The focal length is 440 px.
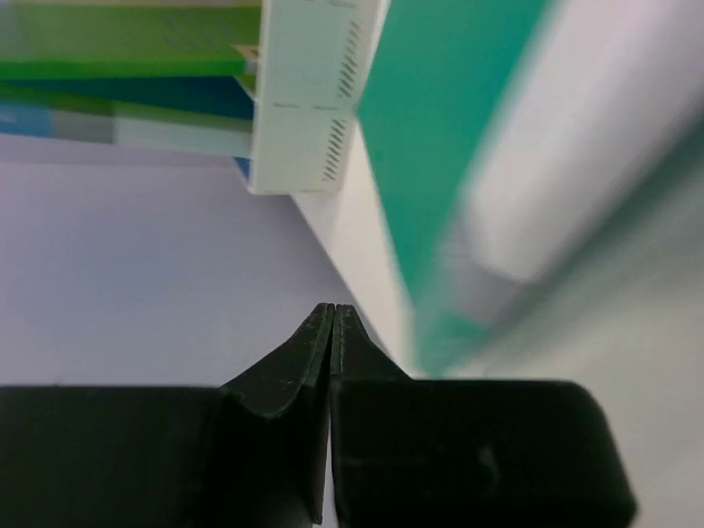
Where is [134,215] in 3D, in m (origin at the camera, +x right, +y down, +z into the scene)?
(-0.258, -0.058, 0.522)

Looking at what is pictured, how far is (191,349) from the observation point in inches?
15.40

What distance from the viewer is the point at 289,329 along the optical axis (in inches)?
17.17

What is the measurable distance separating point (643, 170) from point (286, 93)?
267 mm

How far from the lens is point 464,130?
259mm

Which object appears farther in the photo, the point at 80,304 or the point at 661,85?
the point at 80,304

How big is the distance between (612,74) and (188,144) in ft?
1.019

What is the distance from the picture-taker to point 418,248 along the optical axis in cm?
31.3

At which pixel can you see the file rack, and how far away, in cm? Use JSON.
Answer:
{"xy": [309, 91], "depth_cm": 36.2}

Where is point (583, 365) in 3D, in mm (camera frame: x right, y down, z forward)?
(110, 48, 208)

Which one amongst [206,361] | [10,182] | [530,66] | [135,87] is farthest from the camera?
[10,182]

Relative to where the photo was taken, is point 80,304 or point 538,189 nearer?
point 538,189

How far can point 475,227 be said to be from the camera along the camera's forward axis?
26.0 cm

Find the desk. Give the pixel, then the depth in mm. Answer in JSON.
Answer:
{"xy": [343, 233], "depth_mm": 418}

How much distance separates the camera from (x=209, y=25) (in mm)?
428

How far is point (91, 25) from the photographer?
0.386 metres

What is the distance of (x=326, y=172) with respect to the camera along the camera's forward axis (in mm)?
414

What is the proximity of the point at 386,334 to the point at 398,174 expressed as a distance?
12.9 centimetres

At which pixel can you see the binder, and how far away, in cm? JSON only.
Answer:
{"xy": [440, 136], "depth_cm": 27.9}

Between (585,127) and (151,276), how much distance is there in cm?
40.7
